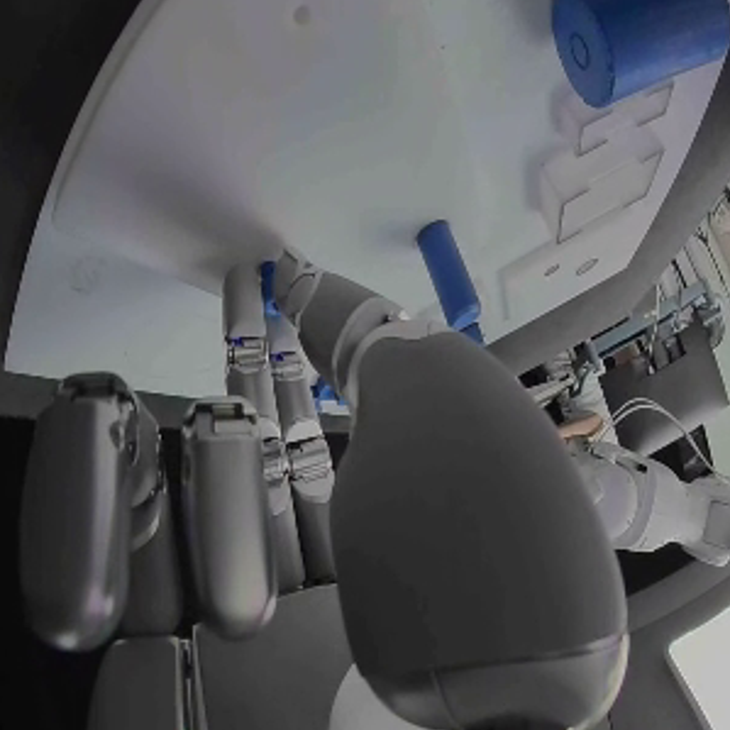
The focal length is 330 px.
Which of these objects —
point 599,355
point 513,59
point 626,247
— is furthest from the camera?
point 599,355

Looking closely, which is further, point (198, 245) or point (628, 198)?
point (628, 198)

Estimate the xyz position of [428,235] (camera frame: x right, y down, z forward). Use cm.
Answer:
(2.8, -4.6, 14.1)

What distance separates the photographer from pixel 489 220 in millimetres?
171

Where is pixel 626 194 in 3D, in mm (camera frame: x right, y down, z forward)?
(149, -80, 144)

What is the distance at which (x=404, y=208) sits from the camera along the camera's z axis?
140 mm

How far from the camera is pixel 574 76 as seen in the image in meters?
0.083

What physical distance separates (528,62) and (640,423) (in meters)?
1.586

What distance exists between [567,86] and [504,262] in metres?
0.117

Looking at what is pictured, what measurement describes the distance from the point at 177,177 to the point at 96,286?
2.57 inches

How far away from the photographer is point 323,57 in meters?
0.077

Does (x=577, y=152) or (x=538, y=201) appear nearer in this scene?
(x=577, y=152)

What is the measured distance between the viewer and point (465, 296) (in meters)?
0.130

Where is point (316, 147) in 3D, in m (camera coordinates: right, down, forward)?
(-0.016, -0.058, 0.100)

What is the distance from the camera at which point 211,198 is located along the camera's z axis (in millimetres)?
97

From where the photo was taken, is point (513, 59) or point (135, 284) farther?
point (135, 284)

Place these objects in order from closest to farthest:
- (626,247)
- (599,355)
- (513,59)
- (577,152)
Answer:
(513,59) < (577,152) < (626,247) < (599,355)

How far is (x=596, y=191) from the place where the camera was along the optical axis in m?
0.138

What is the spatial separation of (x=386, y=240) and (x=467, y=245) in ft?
0.191

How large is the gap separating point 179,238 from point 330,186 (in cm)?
5.7

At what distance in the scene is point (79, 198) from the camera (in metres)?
0.073

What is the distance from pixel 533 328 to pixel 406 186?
0.342 m

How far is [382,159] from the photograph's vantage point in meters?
0.115
